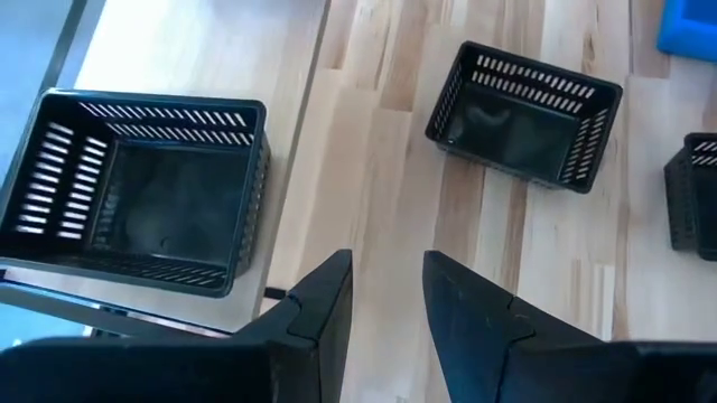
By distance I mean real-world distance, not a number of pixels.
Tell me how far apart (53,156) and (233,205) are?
0.119 m

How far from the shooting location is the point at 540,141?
388mm

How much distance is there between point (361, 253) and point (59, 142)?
26.6cm

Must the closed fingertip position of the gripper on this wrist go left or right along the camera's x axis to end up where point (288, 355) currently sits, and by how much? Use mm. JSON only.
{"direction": "left", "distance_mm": 18}

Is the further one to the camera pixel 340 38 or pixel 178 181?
pixel 340 38

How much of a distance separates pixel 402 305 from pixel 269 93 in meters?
0.238

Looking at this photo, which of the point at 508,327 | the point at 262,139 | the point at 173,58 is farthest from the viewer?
the point at 173,58

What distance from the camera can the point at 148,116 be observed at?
0.239 meters

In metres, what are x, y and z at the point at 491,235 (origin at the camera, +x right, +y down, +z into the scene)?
(0.135, 0.032, 0.375)

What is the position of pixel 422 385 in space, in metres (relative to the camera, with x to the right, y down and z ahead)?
(0.060, 0.177, 0.353)

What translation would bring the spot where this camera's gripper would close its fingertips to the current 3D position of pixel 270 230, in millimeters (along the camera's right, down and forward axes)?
(-72, -2, 140)

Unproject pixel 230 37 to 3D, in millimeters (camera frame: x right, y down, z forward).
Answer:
(-104, -133, 287)

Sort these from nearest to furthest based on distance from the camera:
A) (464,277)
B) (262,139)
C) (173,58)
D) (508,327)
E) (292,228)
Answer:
(508,327) → (464,277) → (262,139) → (173,58) → (292,228)

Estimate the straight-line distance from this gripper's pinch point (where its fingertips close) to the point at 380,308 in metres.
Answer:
0.277

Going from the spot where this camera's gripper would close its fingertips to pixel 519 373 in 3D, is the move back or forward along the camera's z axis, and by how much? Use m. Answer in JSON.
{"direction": "back", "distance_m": 0.053}

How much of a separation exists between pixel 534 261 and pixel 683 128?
21.2 cm

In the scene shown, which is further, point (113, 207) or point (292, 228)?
point (292, 228)

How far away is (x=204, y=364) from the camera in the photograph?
0.034m

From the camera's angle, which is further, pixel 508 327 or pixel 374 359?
pixel 374 359

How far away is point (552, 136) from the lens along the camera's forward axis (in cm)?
38.8

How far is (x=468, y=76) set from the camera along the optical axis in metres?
0.402

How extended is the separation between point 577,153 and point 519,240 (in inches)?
4.08

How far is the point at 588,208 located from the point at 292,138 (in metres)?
0.306

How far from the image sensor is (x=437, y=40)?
1.409 ft

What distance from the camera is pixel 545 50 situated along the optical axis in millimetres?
411

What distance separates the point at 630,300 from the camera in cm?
34.7

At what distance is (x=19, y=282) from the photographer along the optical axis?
24.3 cm
